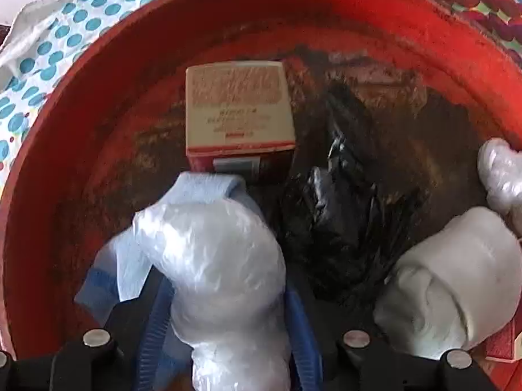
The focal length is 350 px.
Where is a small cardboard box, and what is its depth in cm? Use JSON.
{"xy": [239, 107], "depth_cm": 14.4}
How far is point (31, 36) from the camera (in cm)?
42.7
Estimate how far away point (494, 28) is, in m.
0.204
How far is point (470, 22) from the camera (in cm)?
16.4
